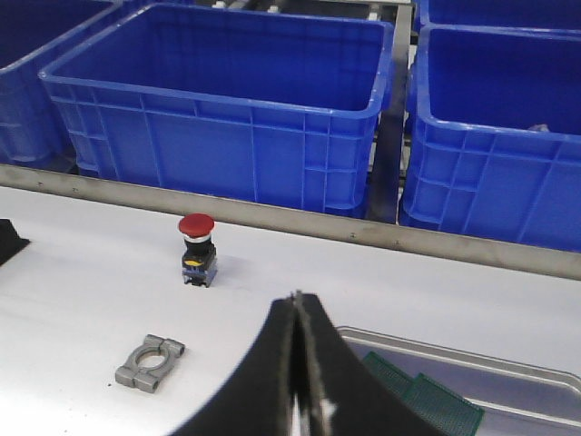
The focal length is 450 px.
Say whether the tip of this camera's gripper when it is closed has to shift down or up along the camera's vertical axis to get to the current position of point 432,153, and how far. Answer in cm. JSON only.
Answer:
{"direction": "up", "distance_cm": 9.2}

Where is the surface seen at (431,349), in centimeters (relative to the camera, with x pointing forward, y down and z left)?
(42.8, 13.5, -13.7)

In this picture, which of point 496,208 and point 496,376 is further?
point 496,208

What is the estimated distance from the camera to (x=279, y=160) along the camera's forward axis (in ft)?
1.81

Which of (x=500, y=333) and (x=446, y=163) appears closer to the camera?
(x=500, y=333)

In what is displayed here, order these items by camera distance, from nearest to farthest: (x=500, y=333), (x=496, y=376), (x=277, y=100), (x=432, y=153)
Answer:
1. (x=496, y=376)
2. (x=500, y=333)
3. (x=432, y=153)
4. (x=277, y=100)

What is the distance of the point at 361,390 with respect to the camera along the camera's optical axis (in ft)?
0.24

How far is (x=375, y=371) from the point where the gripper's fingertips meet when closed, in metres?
0.32

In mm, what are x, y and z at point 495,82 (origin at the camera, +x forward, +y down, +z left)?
(724, -201, -333)

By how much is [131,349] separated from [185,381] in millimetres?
68

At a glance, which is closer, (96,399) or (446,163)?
(96,399)

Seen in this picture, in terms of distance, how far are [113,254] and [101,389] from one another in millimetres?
195

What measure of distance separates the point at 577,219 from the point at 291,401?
1.761 feet

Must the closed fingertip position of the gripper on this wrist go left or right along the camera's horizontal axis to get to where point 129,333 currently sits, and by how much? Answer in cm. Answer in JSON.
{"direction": "left", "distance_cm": 15.9}

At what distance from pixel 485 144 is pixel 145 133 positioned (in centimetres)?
40.5

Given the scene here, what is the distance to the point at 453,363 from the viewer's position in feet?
1.39

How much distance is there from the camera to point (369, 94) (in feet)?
2.57

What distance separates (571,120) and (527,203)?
31.8cm

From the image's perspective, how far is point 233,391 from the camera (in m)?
0.07

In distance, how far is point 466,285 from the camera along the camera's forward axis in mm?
521

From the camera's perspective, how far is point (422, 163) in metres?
0.51

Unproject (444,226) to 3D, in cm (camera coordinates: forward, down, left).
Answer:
(55.6, 2.4, -19.4)

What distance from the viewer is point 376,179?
642 millimetres

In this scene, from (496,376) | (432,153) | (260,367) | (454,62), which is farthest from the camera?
(454,62)

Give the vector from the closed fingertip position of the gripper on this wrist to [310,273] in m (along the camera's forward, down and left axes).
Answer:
(0.414, 0.047, -0.025)

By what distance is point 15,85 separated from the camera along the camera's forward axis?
1.953 ft

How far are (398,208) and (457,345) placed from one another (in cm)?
20.1
